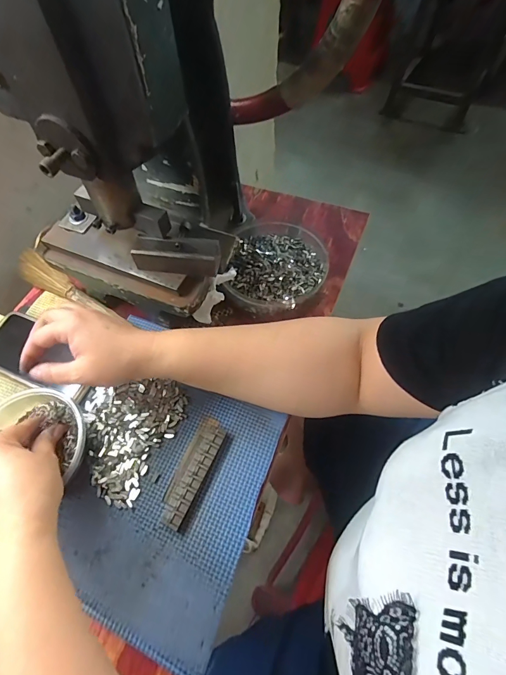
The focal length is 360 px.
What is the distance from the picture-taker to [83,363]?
30.8cm

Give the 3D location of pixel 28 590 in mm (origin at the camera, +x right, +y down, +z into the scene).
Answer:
(-141, 158, 225)

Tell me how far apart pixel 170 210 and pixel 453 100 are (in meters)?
2.195

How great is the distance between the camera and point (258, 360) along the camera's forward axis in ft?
1.126

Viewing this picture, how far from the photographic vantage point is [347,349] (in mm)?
352

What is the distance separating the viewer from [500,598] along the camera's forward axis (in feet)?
0.668

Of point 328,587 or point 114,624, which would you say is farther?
point 328,587

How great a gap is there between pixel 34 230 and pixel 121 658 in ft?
1.960

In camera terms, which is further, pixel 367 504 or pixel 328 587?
pixel 367 504

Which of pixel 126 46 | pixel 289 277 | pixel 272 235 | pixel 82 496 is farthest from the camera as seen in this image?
pixel 272 235

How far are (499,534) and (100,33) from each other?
0.384 m

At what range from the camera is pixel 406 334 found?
337 millimetres

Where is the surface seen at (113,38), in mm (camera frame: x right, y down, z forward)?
(-88, -188, 214)

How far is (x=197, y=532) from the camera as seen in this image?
0.341 metres

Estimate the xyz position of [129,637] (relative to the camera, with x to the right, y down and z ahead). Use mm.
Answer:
(-103, 248, 305)

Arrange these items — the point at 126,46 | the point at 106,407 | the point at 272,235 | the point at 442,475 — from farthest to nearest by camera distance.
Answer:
the point at 272,235 > the point at 106,407 > the point at 442,475 > the point at 126,46

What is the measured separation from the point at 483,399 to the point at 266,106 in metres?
0.404

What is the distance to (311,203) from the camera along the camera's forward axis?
0.560 meters

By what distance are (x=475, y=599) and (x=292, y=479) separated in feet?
2.086

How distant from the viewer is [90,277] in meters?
0.417

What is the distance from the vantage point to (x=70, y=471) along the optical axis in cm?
33.8

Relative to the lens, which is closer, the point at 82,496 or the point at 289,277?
the point at 82,496

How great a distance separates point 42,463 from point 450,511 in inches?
11.85
